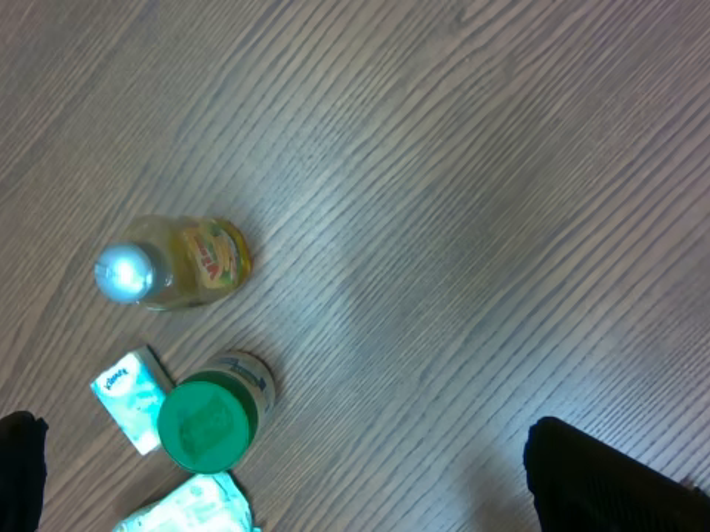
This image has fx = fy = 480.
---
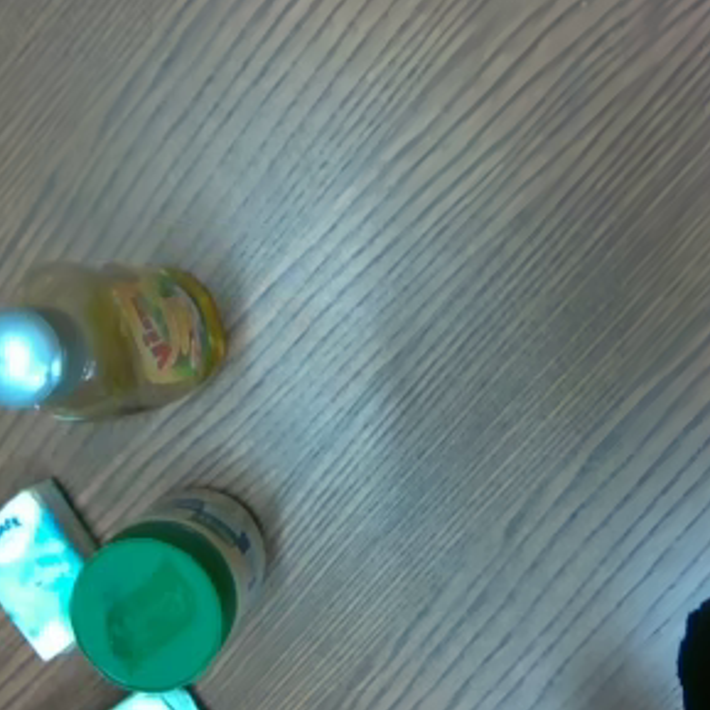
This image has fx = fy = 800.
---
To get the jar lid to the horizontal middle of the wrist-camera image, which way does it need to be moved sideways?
right
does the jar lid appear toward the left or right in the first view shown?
left
